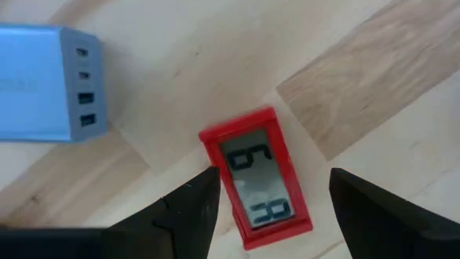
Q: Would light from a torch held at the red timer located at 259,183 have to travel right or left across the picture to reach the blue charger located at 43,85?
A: left
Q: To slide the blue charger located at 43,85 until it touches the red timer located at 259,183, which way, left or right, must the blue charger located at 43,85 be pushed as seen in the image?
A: right
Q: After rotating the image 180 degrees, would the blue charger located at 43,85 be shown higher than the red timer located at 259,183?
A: no
